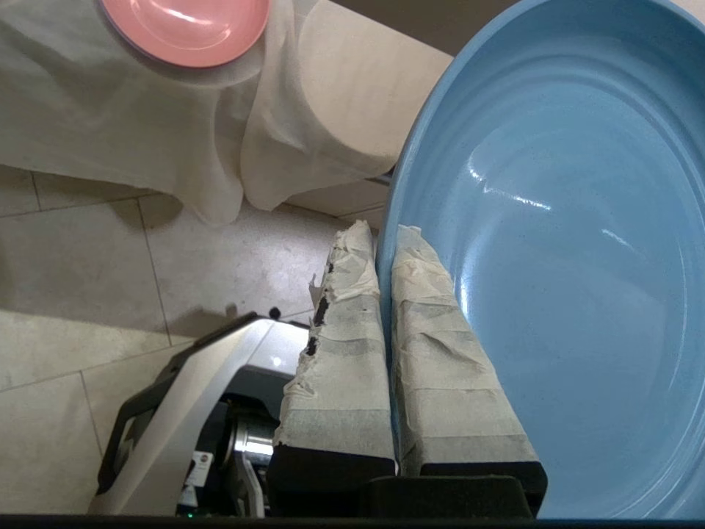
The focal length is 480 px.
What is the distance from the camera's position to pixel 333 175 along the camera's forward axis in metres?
0.73

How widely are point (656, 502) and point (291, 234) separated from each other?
983 mm

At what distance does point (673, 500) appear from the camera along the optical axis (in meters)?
0.17

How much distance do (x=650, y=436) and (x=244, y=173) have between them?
0.64m

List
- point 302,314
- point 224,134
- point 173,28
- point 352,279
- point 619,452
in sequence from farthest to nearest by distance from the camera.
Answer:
point 302,314 → point 224,134 → point 173,28 → point 619,452 → point 352,279

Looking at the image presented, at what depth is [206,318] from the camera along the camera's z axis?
1.03m

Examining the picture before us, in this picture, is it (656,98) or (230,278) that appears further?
(230,278)

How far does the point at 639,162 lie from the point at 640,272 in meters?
0.04

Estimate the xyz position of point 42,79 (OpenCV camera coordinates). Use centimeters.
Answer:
(-35.1, -21.0, 53.2)

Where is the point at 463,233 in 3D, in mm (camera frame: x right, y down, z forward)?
(35, -10, 152)

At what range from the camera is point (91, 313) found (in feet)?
3.07

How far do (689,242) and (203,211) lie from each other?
0.66m

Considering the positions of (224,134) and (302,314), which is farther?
(302,314)

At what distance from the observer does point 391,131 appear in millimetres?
676

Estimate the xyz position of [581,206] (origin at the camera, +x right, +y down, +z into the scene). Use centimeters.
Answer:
(7.9, -2.0, 16.7)

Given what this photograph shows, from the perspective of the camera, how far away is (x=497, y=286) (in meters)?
0.16

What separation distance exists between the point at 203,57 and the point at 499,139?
48.6 cm

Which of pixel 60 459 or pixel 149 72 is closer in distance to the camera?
pixel 149 72

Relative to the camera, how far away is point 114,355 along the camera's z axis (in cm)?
95.5

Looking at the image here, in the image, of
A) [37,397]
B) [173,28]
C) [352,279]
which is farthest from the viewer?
[37,397]

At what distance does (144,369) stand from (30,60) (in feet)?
2.13

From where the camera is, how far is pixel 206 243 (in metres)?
1.02

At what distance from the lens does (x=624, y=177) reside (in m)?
0.17
